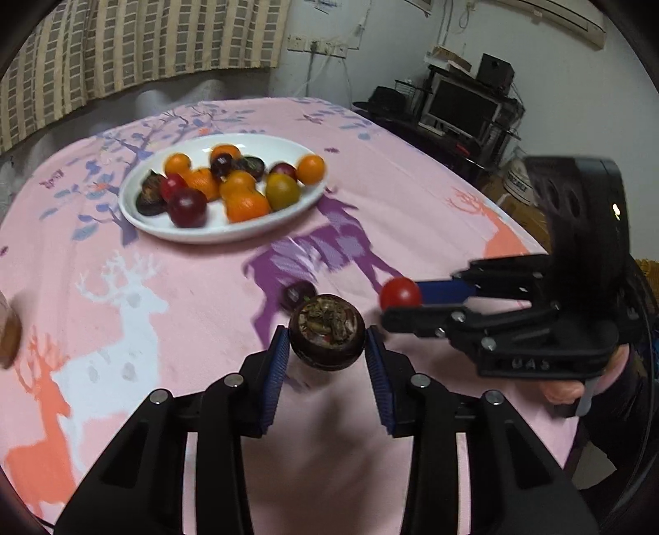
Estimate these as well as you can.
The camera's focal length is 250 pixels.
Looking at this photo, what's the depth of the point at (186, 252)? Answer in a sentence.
The z-distance from the camera to the point at (186, 252) is 21.1 cm.
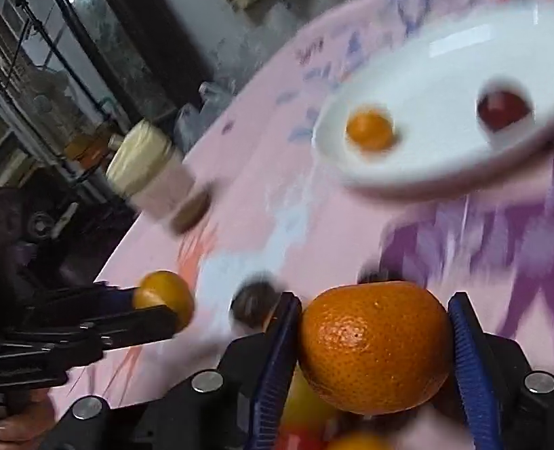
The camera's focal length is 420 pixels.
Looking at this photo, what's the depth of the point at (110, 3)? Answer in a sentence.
The z-distance from the camera to the point at (110, 3) is 147.6 cm.
